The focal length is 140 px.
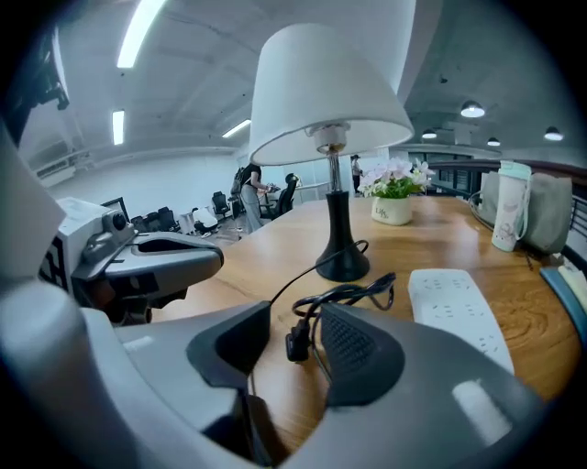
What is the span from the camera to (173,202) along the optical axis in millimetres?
3462

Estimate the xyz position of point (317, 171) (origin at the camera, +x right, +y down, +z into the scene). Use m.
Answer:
(0.674, -1.830, 3.820)

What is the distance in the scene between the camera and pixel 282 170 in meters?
4.310

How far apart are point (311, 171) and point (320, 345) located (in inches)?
168.98

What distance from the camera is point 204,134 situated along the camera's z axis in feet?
11.835

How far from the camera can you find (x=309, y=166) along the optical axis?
3861mm

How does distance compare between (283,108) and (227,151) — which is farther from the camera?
(227,151)

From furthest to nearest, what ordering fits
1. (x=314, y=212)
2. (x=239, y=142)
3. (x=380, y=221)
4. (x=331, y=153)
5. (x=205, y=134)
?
(x=239, y=142) → (x=205, y=134) → (x=314, y=212) → (x=380, y=221) → (x=331, y=153)

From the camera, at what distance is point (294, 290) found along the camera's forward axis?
214mm

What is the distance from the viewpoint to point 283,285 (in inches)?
9.12

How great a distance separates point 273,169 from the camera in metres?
4.424

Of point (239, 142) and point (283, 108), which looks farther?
point (239, 142)

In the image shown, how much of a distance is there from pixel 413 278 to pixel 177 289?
0.255 meters

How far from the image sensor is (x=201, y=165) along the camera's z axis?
408.4 centimetres

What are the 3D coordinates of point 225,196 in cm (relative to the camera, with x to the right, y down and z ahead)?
(-257.0, -140.3, 473.2)

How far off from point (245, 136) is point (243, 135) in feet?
0.337

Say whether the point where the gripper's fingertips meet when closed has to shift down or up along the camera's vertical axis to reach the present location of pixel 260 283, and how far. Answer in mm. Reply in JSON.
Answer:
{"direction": "down", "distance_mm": 39}

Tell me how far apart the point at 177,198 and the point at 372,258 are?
520.9cm

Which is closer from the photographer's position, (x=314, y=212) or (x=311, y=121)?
(x=311, y=121)

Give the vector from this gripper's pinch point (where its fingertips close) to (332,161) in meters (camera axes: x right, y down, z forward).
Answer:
(0.060, -0.156, 0.073)

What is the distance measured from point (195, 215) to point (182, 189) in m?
1.452

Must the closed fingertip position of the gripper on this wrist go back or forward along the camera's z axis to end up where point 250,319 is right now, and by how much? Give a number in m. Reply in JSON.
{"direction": "back", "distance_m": 0.037}

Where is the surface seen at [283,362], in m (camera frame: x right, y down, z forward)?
(-0.011, 0.135, 0.115)

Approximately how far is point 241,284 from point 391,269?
0.898 ft

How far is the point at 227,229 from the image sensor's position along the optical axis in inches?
147.50

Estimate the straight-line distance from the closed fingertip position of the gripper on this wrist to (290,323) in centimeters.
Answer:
8.2

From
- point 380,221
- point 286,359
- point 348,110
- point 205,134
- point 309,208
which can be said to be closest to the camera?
point 348,110
